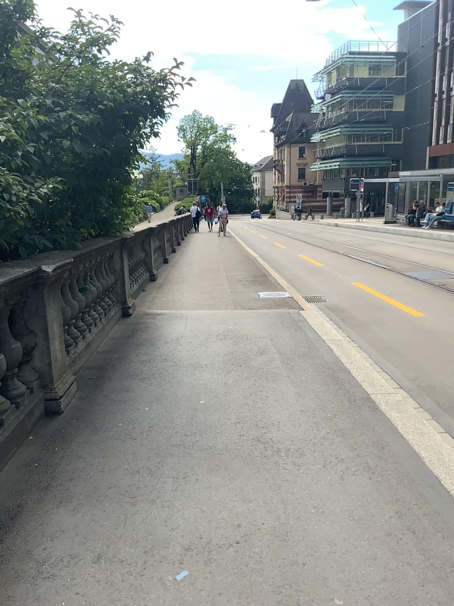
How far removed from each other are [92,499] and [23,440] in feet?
2.55

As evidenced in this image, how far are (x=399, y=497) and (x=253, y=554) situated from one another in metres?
0.89

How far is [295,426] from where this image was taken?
133 inches

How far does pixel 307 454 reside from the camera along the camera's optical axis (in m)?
3.00

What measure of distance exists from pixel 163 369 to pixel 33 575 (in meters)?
2.48

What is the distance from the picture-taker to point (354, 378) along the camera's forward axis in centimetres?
432

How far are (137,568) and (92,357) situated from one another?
2909 millimetres

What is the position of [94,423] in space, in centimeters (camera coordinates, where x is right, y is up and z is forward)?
(-87, -85, 336)

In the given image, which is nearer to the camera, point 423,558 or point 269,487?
point 423,558

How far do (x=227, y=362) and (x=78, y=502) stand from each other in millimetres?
2291

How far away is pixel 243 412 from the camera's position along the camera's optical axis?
11.8ft

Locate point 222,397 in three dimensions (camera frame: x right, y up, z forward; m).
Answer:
(-0.03, -0.77, 3.83)

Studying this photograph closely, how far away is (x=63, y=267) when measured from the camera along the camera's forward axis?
3600mm

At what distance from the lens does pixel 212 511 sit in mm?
2430

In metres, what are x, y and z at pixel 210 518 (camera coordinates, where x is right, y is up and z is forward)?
(-0.07, -1.04, 2.38)

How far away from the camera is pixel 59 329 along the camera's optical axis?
360 centimetres

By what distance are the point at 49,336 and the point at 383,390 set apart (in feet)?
8.54

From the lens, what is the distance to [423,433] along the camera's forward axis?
10.8 ft

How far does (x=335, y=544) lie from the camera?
2.20 meters
